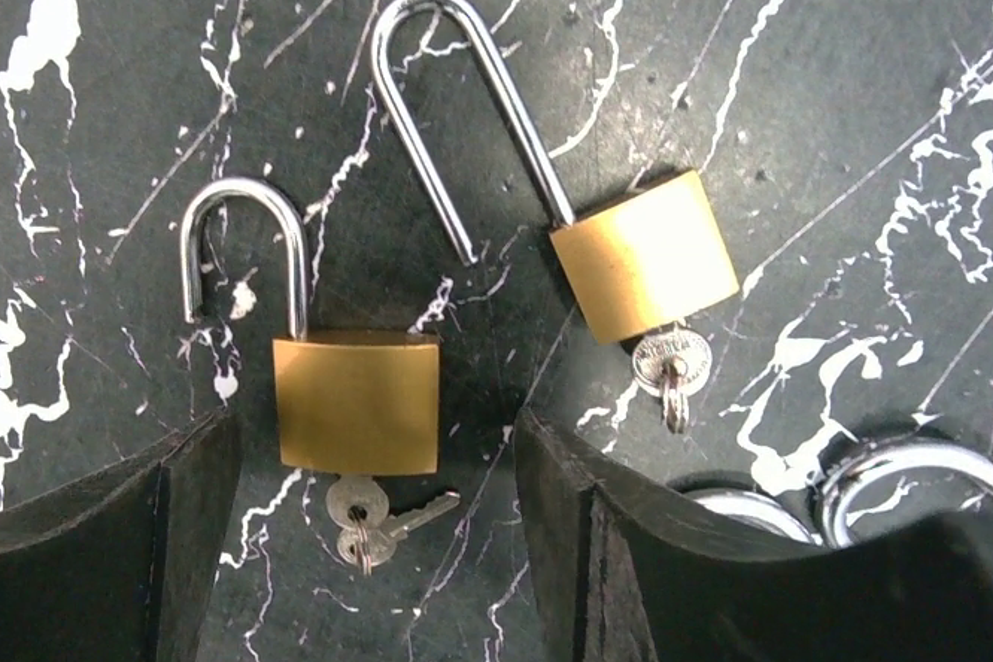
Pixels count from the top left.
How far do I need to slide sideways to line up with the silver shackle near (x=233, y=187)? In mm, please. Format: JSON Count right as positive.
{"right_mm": -29}
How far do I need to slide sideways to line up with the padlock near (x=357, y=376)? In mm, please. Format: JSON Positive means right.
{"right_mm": -3}
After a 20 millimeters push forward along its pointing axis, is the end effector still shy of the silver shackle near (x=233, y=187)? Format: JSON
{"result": true}
